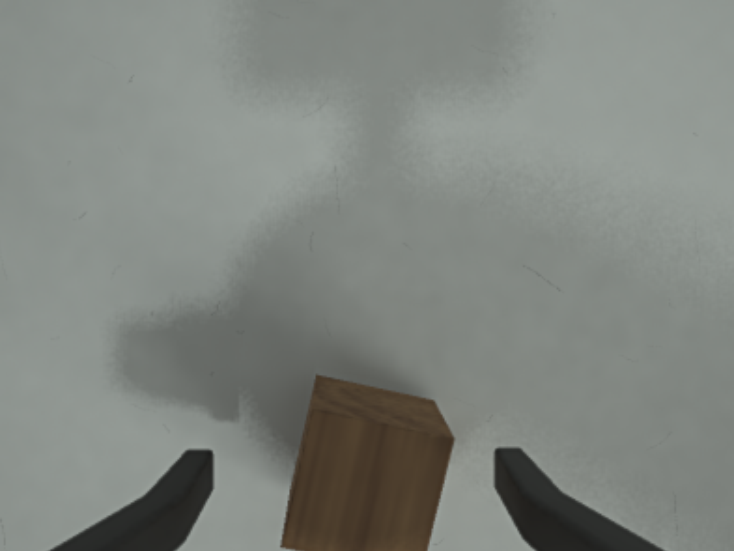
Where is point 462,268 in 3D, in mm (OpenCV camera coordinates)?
(30, -2, 209)

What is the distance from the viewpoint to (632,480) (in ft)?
0.71

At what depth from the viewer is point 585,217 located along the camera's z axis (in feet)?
0.69

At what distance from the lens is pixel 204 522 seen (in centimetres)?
21.2

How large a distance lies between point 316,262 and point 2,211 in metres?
0.10

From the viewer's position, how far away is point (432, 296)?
0.21 m

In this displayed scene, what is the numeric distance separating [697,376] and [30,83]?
225 millimetres

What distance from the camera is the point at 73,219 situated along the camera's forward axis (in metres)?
0.20

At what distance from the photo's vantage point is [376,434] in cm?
17.3

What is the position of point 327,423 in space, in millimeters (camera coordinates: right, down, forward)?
(-10, 38, 173)

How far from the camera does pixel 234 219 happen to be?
20.5 centimetres

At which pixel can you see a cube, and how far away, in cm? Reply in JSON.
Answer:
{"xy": [367, 471], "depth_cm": 17.4}

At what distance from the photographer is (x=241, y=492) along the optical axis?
0.696 ft
